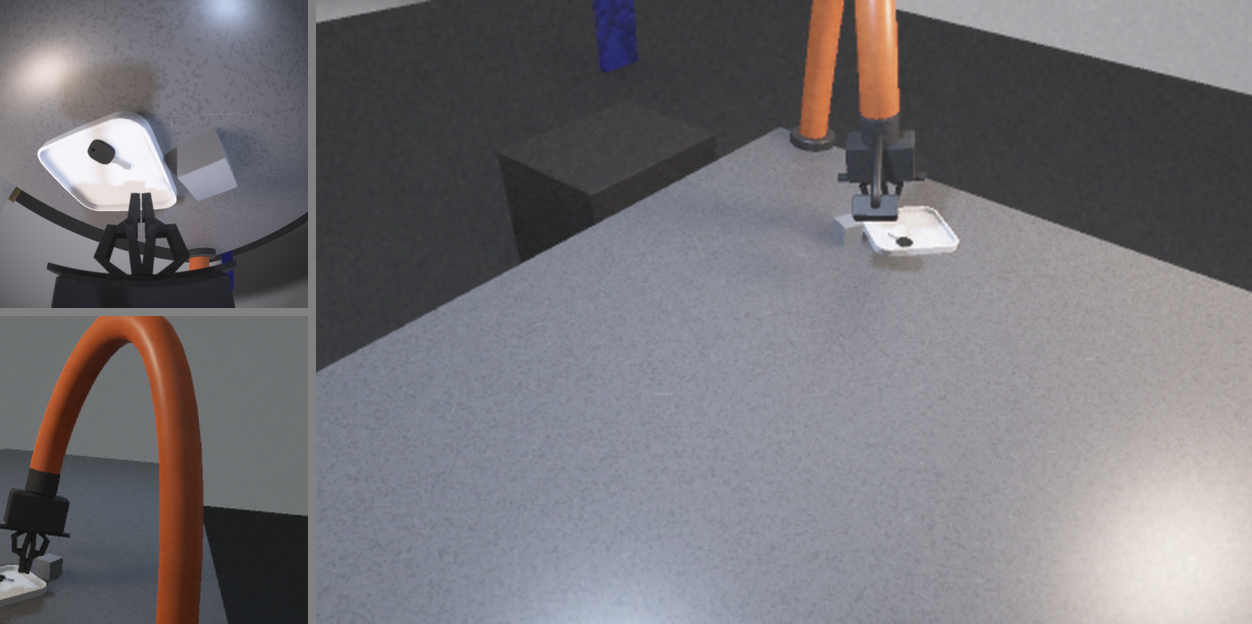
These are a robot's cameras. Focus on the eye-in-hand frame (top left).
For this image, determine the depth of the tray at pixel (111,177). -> About 16.2 cm from the camera.
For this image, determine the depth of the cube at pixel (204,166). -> About 9.4 cm from the camera.
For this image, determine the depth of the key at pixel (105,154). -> About 13.5 cm from the camera.
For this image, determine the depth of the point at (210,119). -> About 11.0 cm from the camera.
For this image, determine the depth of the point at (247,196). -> About 16.8 cm from the camera.
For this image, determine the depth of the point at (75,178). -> About 17.3 cm from the camera.
